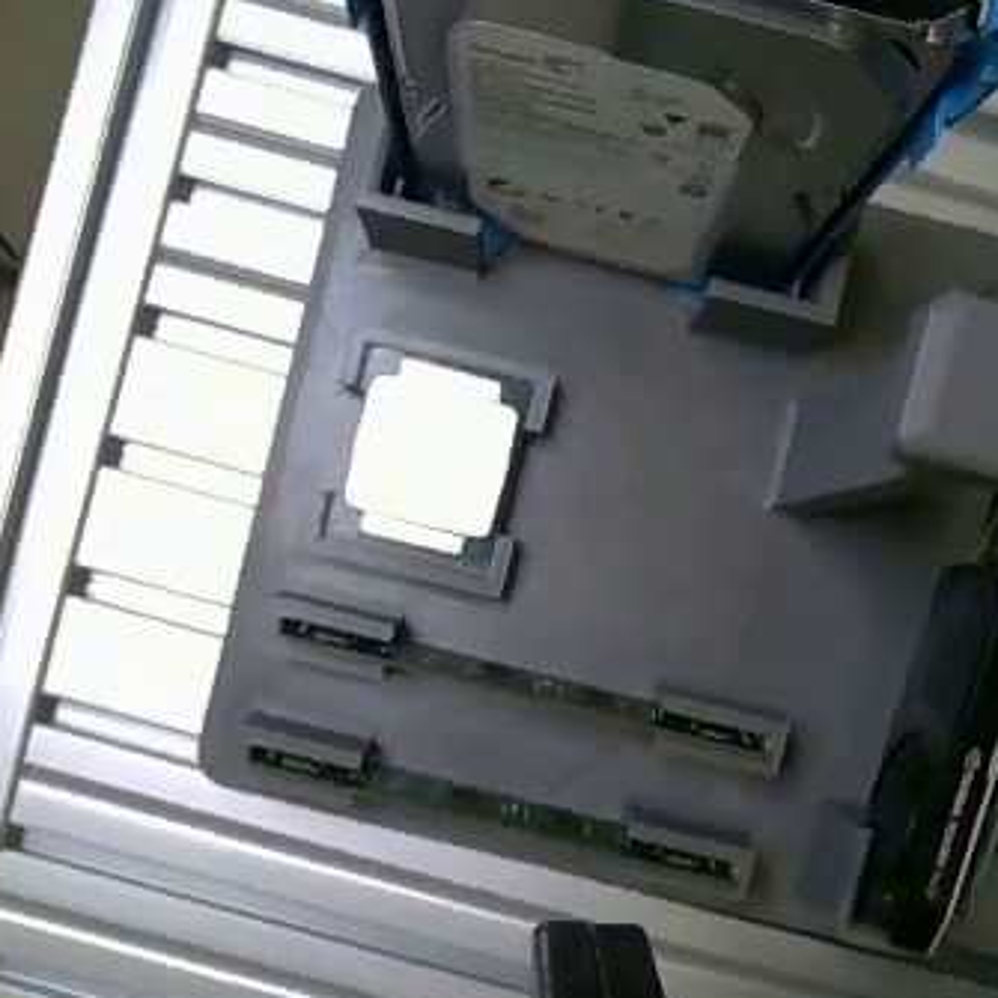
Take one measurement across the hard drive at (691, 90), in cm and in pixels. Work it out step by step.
Real span ≈ 10.4 cm
Endpoints: (395, 69), (924, 107)
Span in pixels = √((924 − 395)² + (107 − 69)²) = 530 px
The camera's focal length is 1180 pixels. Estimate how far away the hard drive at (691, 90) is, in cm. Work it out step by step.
Depth = focal length × real span ÷ span in pixels = 1180 × 10.4 ÷ 530 = 23.2 cm
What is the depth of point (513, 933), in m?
0.349
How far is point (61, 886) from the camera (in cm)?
35.3
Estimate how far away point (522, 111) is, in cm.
24.2
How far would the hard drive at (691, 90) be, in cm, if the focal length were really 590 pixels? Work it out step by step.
Depth = focal length × real span ÷ span in pixels = 590 × 10.4 ÷ 530 = 11.6 cm
